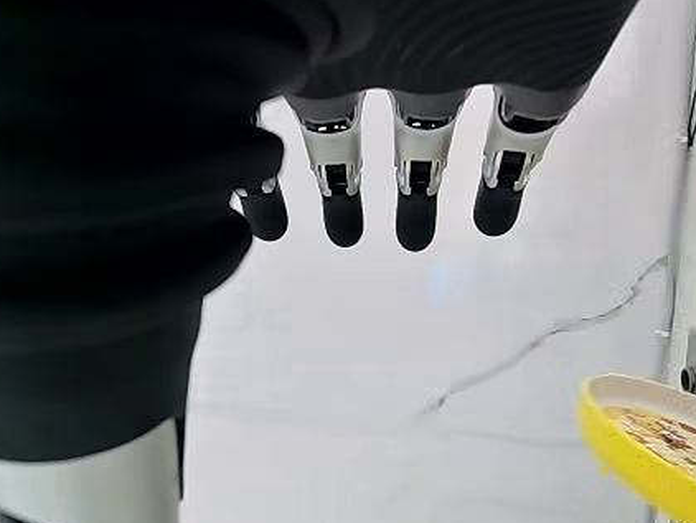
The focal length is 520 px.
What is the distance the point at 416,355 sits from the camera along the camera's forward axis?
0.72 metres

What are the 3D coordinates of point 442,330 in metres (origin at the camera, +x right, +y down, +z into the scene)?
(0.132, 0.097, 0.709)

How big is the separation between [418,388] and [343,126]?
0.63m

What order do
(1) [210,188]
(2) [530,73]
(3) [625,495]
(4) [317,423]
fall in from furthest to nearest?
(4) [317,423] > (3) [625,495] > (2) [530,73] > (1) [210,188]

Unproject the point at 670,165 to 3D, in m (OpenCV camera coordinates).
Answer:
(0.375, -0.110, 0.602)

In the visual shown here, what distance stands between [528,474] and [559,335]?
200mm

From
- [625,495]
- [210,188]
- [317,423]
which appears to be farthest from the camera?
[317,423]

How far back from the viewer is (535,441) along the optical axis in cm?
67.7

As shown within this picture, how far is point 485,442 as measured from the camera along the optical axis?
0.70 meters

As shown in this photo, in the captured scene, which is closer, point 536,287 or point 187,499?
point 536,287

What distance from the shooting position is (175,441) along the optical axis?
0.08m

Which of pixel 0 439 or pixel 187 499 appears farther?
pixel 187 499

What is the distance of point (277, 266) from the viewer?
78.7cm

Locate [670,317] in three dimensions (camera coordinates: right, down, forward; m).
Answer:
(0.390, 0.068, 0.610)

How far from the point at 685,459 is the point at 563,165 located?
16.16 inches

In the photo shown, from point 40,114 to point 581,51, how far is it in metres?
0.08

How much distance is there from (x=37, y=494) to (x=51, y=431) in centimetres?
1.2

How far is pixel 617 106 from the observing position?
61.8cm

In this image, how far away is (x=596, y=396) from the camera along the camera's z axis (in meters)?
0.39

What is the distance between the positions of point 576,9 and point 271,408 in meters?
0.80

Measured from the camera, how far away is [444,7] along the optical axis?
0.08 meters

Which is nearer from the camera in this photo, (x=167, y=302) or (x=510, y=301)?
(x=167, y=302)

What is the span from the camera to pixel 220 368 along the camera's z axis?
841mm
